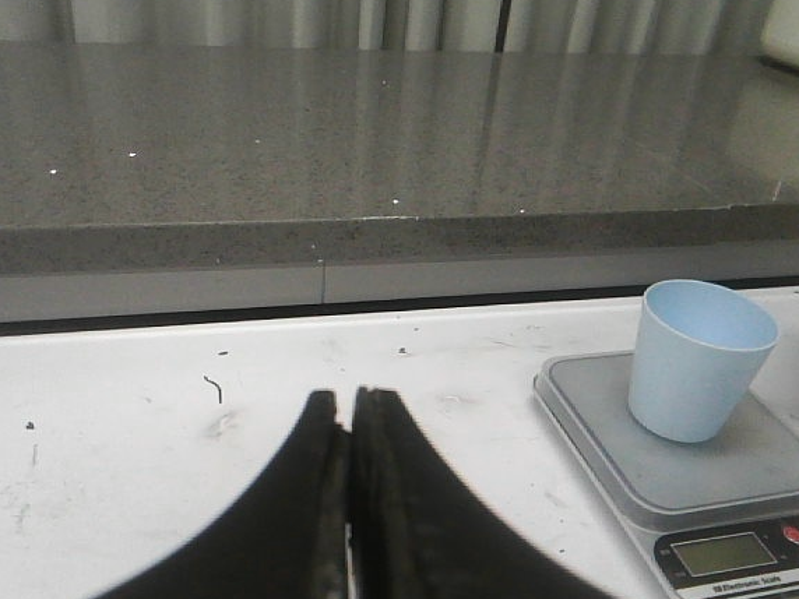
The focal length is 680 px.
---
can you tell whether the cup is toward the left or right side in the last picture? Right
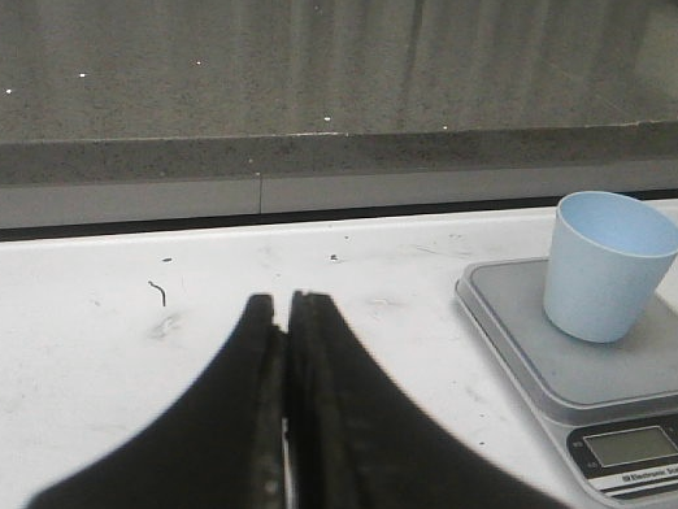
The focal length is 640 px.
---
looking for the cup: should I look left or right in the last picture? Right
